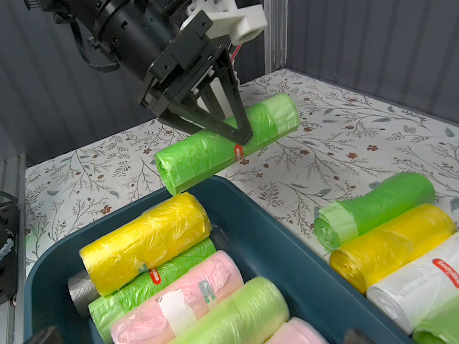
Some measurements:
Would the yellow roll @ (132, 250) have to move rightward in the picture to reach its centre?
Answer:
yes
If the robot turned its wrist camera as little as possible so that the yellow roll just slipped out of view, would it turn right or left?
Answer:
right
